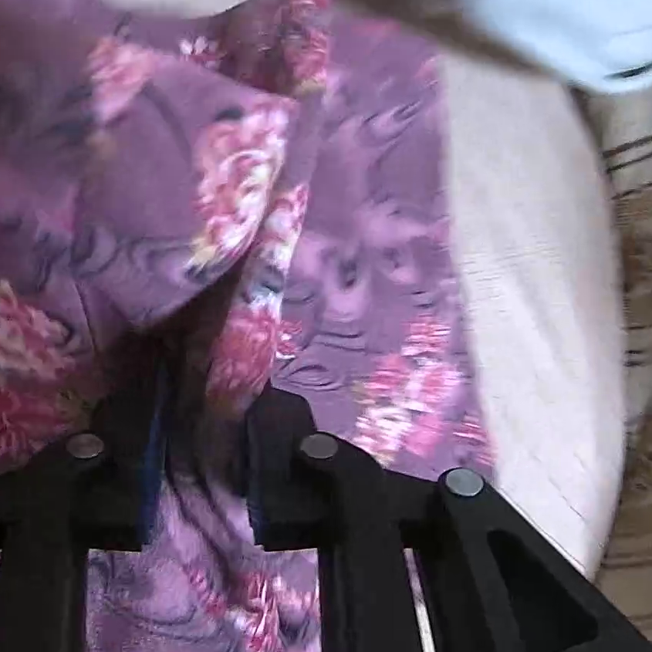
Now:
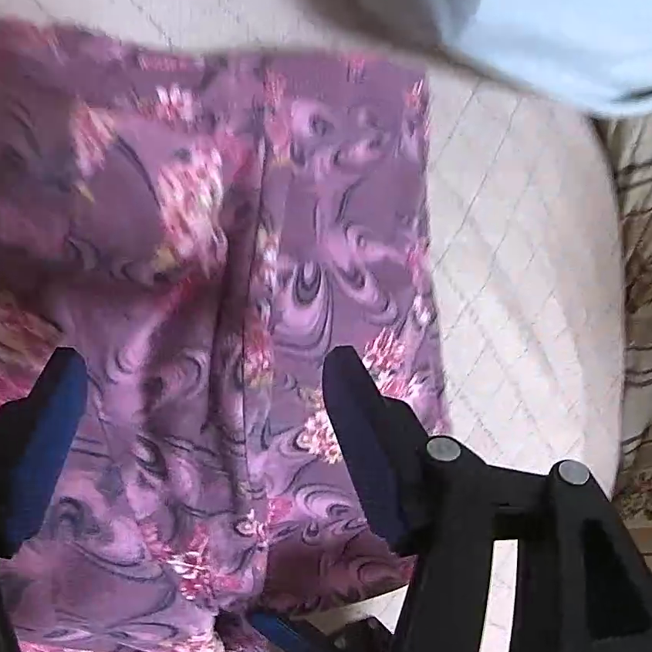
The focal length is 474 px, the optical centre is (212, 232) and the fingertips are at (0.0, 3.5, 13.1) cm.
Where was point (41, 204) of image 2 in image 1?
[46, 162]
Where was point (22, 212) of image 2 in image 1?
[22, 174]
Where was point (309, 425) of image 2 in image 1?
[361, 425]
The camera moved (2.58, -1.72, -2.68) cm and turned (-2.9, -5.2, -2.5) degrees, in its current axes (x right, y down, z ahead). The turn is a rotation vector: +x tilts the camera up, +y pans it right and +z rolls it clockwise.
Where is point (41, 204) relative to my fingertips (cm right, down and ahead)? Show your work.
In image 1: (46, 162)
Lens distortion: small
Without the rotation = (46, 162) rotated by (2.9, 5.2, 2.5) degrees = (95, 133)
Shift in y = 133 - 204 = -71 px
Pixels from centre = 133 - 232 = -99 px
Depth = (focal length × move down - pixels from centre × move ahead) / shift = (474 × (-1.72) - (-99) × (-2.68)) / (-71) = (-815.28 - 265.32) / (-71) = -1080.6 / (-71) = 15.2 cm
Right of the camera ≈ -5.8 cm
Down from the camera ≈ -1.0 cm
Offset = (right, down, depth) - fingertips = (-5.8, -1.0, 15.2) - (0.0, 3.5, 13.1) = (-5.8, -4.5, 2.1) cm
If I closed now, would that point be between the fingertips? no
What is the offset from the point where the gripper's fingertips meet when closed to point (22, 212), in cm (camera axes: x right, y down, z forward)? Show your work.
In image 1: (22, 174)
Lens distortion: small
Without the rotation = (22, 174) rotated by (2.9, 5.2, 2.5) degrees = (72, 145)
Shift in y = 145 - 212 = -67 px
Pixels from centre = 145 - 232 = -87 px
Depth = (focal length × move down - pixels from centre × move ahead) / shift = (474 × (-1.72) - (-87) × (-2.68)) / (-67) = (-815.28 - 233.16) / (-67) = -1048.44 / (-67) = 15.6 cm
Right of the camera ≈ -6.7 cm
Down from the camera ≈ -0.7 cm
Offset = (right, down, depth) - fingertips = (-6.7, -0.7, 15.6) - (0.0, 3.5, 13.1) = (-6.7, -4.2, 2.5) cm
If I closed now, would that point be between the fingertips? no
